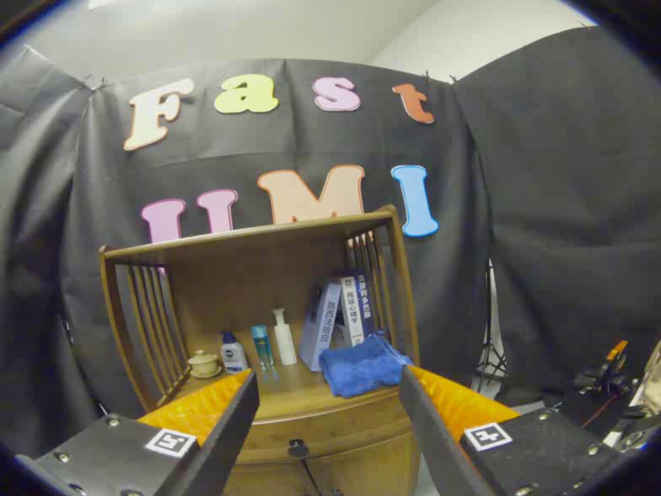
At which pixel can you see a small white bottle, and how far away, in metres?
[233,353], 0.642 metres

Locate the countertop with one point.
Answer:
(290,388)

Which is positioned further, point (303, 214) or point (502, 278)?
point (502, 278)

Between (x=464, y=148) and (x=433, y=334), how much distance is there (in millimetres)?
915

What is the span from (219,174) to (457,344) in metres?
1.172

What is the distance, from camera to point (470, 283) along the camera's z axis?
103.1 cm

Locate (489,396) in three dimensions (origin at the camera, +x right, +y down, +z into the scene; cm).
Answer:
(89.5, 92.3, 113.3)

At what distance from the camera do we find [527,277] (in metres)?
0.933

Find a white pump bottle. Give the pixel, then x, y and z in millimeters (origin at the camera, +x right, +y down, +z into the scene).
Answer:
(284, 336), at (-125, 275, 705)

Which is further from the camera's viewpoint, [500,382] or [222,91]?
[500,382]

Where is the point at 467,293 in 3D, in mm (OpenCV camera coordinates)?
(566, 208, 1026)

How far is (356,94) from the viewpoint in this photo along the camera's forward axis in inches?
38.94

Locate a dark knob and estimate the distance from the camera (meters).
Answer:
(298, 447), 0.375 meters

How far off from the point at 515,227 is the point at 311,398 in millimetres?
1062

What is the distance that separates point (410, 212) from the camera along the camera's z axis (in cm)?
96.0

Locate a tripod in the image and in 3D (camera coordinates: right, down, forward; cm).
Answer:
[491, 358], at (85.8, 65.1, 117.4)

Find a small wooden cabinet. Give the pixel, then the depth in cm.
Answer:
(324, 467), 39.0 cm

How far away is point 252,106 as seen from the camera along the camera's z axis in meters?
0.856

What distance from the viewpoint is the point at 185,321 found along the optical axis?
2.323 feet

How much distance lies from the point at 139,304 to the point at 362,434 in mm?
562

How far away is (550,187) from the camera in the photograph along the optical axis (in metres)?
0.813

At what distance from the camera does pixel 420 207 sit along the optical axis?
3.200 feet

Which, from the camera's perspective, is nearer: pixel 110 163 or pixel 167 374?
pixel 167 374
